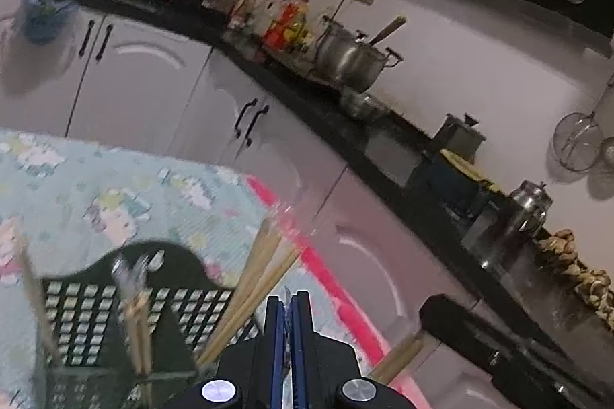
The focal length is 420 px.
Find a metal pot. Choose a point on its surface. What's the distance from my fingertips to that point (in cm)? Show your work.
Where the fingertips would meet: at (279, 321), depth ≈ 13.1 cm
Metal pot: at (346, 62), depth ≈ 120.5 cm
Forward = object depth - fingertip depth = 120.5 - 13.1 = 107.4 cm
Right of the fingertips ≈ 20.4 cm
Down from the fingertips ≈ -49.7 cm
Straight-line distance = √(forward² + right² + down²) = √(107.4² + 20.4² + (-49.7)²) = 120.1 cm
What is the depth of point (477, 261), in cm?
56.8
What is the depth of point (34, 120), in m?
1.227
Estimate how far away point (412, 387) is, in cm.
53.5
